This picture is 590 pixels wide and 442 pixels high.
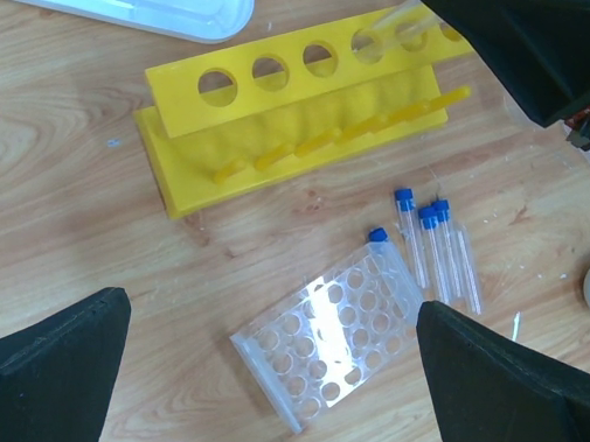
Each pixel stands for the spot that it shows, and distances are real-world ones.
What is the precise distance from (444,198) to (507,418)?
348 mm

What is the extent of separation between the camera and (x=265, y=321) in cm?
36.7

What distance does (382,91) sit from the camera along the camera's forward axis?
36.3cm

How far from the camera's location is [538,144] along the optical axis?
0.459 metres

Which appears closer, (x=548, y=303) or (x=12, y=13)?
(x=12, y=13)

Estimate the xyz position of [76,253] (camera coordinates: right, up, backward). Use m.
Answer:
(-0.146, -0.022, -0.330)

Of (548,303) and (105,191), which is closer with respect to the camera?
(105,191)

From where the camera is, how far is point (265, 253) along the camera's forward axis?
1.224 ft

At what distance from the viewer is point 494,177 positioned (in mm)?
442

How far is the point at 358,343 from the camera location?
1.270ft

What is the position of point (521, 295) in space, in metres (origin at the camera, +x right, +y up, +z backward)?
(0.198, -0.066, -0.446)

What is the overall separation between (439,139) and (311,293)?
0.169 metres

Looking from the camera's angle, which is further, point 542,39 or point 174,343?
point 174,343

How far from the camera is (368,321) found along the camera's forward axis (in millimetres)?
391

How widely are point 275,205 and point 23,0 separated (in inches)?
8.46

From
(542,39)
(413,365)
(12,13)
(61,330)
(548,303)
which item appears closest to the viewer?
(61,330)

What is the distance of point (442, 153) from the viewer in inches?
16.78

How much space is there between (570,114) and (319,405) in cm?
26.4

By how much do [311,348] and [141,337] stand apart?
0.123m

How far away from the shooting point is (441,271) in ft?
1.369

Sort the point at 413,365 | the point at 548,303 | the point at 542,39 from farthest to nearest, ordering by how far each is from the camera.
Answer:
the point at 548,303
the point at 413,365
the point at 542,39

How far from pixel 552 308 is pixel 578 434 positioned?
0.431 meters

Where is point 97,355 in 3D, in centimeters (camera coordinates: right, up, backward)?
(-4.9, -3.3, -12.2)
